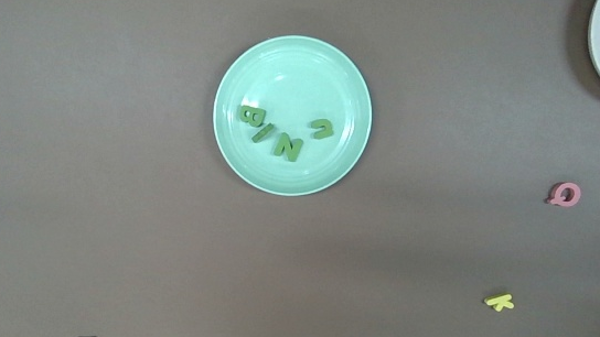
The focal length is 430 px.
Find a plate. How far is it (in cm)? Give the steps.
Pixel: (296, 84)
Edge pixels: (292, 35), (292, 195)
Size in the image = 195 - 35 = 160 px
Physical size: about 20.1 cm
Distance = focal length * physical size / size in the image = 430 * 20.1 / 160 = 54.0 cm
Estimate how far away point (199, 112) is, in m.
0.57
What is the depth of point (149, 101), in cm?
57.1
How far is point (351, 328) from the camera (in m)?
0.61
